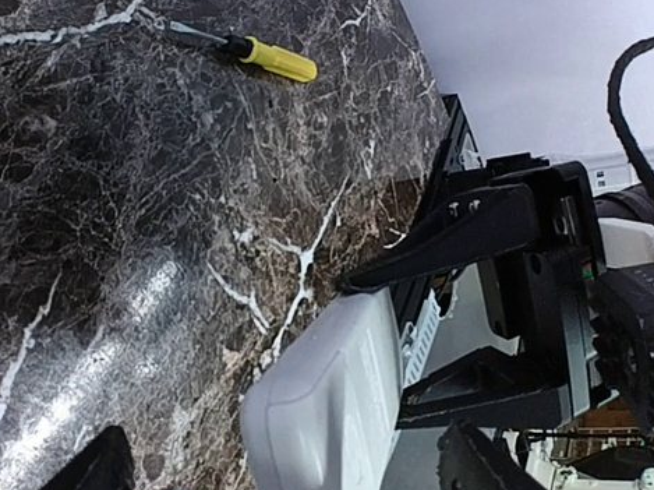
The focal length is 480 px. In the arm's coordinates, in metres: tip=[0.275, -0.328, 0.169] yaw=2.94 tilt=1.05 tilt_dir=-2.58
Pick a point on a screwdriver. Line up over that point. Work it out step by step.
Screwdriver: pixel (247, 48)
Going straight down, the gripper lands at: (288, 450)
Offset right in the picture: about 0.129 m (as if seen from straight overhead; perspective puts the point's pixel left of the landing spot)
Offset up in the picture: about 0.201 m
Picture right, in the arm's axes = (cos(yaw), sin(yaw)) = (cos(2.94), sin(2.94)) = (-0.980, 0.200)
Picture up, in the arm's axes = (-sin(yaw), cos(yaw)) = (-0.200, -0.980)
Move = offset right * picture right + offset up * picture up = 0.129 * (-0.980, 0.200) + 0.201 * (-0.200, -0.980) = (-0.167, -0.171) m
Goal = tip + move = (0.275, -0.328) + (-0.167, -0.171) = (0.108, -0.499) m
Distance to move = sqrt((-0.167)^2 + (-0.171)^2) = 0.239 m
Lined up to begin with (within 0.02 m)? 0.239 >= 0.02, so no
